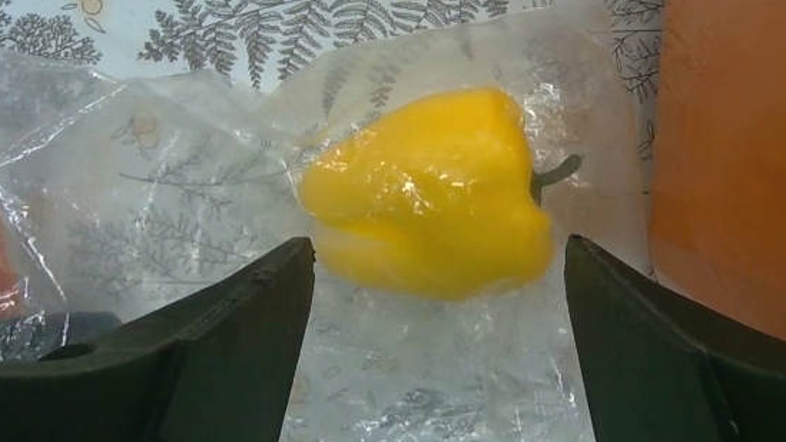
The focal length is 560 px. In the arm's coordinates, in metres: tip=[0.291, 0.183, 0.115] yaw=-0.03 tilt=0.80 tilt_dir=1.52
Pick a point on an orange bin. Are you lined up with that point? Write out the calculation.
Orange bin: at (775, 229)
Spot straight below the gripper: (436, 229)
Error right in the image ≈ 0.081 m
Error up in the image ≈ 0.008 m
Image right, in the arm's axes = (cos(yaw), sin(yaw)) = (cos(-0.03), sin(-0.03)) = (1.000, -0.030)
Image up, in the arm's axes = (-sin(yaw), cos(yaw)) = (0.030, 1.000)
Move = error right × image right + error up × image up = 0.081 × (1.000, -0.030) + 0.008 × (0.030, 1.000) = (0.081, 0.006) m
Goal = tip + move = (0.291, 0.183) + (0.081, 0.006) = (0.372, 0.189) m
Distance to move = √(0.081² + 0.006²) = 0.081 m
Lined up (within 0.02 m)? 0.081 ≥ 0.02, so no
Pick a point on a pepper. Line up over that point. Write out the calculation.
Pepper: at (421, 202)
Spot straight below the gripper: (436, 229)
Error right in the image ≈ -0.005 m
Error up in the image ≈ 0.009 m
Image right, in the arm's axes = (cos(yaw), sin(yaw)) = (cos(-0.03), sin(-0.03)) = (1.000, -0.030)
Image up, in the arm's axes = (-sin(yaw), cos(yaw)) = (0.030, 1.000)
Move = error right × image right + error up × image up = -0.005 × (1.000, -0.030) + 0.009 × (0.030, 1.000) = (-0.005, 0.009) m
Goal = tip + move = (0.291, 0.183) + (-0.005, 0.009) = (0.286, 0.192) m
Distance to move = √((-0.005)² + 0.009²) = 0.010 m
Lined up already (within 0.02 m)? 0.010 < 0.02, so yes
